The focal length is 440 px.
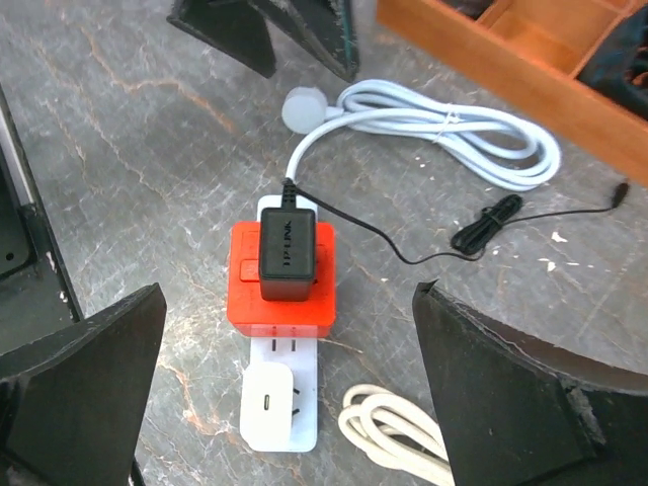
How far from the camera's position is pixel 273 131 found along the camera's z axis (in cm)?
37.1

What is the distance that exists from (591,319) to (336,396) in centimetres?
19.6

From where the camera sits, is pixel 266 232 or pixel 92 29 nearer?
pixel 266 232

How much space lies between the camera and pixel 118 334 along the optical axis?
0.349 feet

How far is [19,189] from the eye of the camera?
13.43 inches

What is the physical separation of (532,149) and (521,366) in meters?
0.302

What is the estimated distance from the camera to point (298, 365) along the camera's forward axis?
0.932 feet

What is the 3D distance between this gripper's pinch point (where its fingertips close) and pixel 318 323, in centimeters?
9.1

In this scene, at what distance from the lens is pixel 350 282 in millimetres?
332

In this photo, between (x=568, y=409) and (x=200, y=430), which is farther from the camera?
(x=200, y=430)

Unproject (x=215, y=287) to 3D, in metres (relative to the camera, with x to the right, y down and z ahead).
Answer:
(-0.082, 0.033, 0.325)

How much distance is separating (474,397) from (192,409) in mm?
244

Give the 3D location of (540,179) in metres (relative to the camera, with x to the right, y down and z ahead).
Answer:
(0.166, -0.049, 0.349)

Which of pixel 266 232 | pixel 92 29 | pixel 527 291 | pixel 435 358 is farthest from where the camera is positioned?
pixel 92 29

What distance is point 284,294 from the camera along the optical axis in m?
0.218

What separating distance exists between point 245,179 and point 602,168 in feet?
0.965

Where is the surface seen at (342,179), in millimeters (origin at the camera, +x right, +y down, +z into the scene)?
(15, -52, 359)

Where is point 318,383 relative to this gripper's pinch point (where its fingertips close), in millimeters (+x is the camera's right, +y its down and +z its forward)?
(8, 81, 158)

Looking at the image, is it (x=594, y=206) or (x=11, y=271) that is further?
(x=594, y=206)

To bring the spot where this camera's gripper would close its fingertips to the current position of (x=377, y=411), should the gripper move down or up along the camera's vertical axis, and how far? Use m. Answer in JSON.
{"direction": "down", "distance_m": 0.086}

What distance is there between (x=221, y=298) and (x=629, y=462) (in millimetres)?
287

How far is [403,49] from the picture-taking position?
40.6 centimetres

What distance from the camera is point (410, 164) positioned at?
367mm

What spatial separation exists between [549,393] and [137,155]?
35.8cm

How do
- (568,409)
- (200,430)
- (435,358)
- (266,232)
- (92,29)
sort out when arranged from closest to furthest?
(568,409), (435,358), (266,232), (200,430), (92,29)

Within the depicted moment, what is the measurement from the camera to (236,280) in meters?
0.240

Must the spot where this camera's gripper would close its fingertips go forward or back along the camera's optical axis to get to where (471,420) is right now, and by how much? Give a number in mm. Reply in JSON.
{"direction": "back", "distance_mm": 44}
